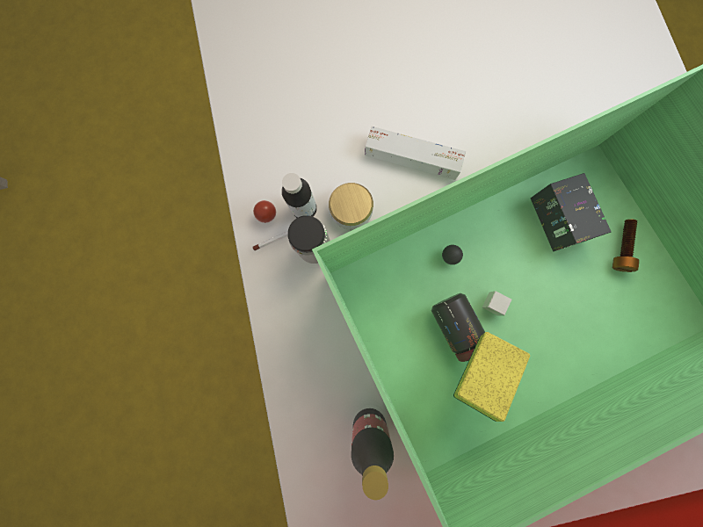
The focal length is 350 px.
> Please give distance of the jar seen at (459, 325) from the bottle seen at (298, 196). (Unit: cm) Roughly is fine.
34
> Please give distance of the spot at (668, 458) from the can seen at (351, 205). (Unit: cm) Roughly is fine.
71
> Please give distance of the spot at (98, 477) from the bolt seen at (627, 249). (Unit: cm) Roughly is fine.
201
